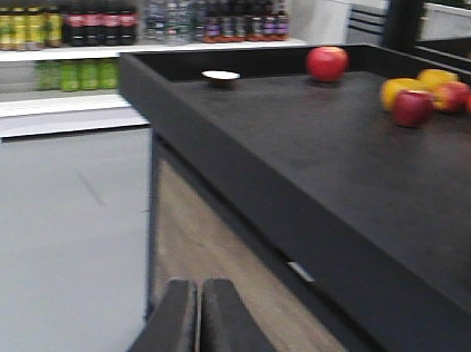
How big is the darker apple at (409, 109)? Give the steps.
Physical size ≈ 7.5 cm
Edge pixels: (392, 109), (433, 109)
Size in pixels = 433 − 392 = 41 px
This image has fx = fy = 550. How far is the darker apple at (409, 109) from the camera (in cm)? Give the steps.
Distance from the camera = focal length × physical size / size in pixels = 550 × 7.5 / 41 = 100.6 cm
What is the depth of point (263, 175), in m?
0.720
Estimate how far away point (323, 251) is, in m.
0.614
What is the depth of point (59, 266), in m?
1.829
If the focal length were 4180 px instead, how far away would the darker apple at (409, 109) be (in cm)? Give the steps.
Distance from the camera = focal length × physical size / size in pixels = 4180 × 7.5 / 41 = 764.6 cm
